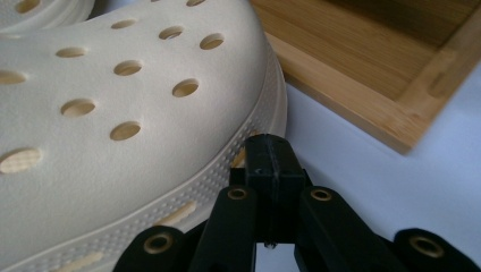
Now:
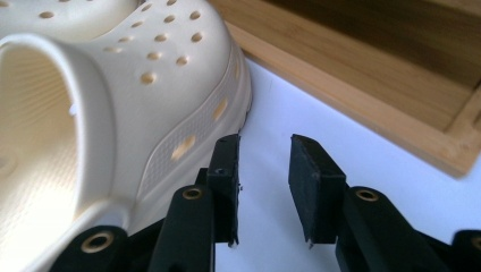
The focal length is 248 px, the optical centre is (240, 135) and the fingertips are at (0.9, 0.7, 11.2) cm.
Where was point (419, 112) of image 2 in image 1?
[370, 77]
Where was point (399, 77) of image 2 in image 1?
[355, 37]
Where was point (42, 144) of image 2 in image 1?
out of view
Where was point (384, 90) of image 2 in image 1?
[334, 52]
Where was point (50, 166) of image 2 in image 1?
out of view
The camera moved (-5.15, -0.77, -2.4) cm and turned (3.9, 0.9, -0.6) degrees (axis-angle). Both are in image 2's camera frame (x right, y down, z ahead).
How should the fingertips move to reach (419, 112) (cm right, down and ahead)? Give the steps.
Same point in image 1: (370, 77)
Lens distortion: small
Corrected for the turn = (370, 77) rotated by (-3.9, -0.9, 0.6) degrees = (364, 96)
Shift in x = 364 − 419 = -55 px
Pixels from centre = 364 − 240 = 124 px
Depth = (focal length × move right − pixels from centre × move ahead) / shift = (248 × (-5.15) − 124 × (-2.4)) / (-55) = (-1277.2 − (-297.6)) / (-55) = -979.6 / (-55) = 17.8 cm
Right of the camera ≈ 13.0 cm
Down from the camera ≈ -1.7 cm
From the fingertips = (right, down, depth) − fingertips = (13.0, -1.7, 17.8) − (0.9, 0.7, 11.2) = (12.1, -2.4, 6.6) cm
Between the fingers? no
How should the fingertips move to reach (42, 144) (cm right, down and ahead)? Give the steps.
Same point in image 1: out of view, so can't triangulate
Estimated depth ≈ 14.8 cm
Right of the camera ≈ -12.0 cm
Down from the camera ≈ 0.5 cm
From the fingertips = (right, down, depth) − fingertips = (-12.0, 0.5, 14.8) − (0.9, 0.7, 11.2) = (-12.9, -0.2, 3.6) cm
Between the fingers? no
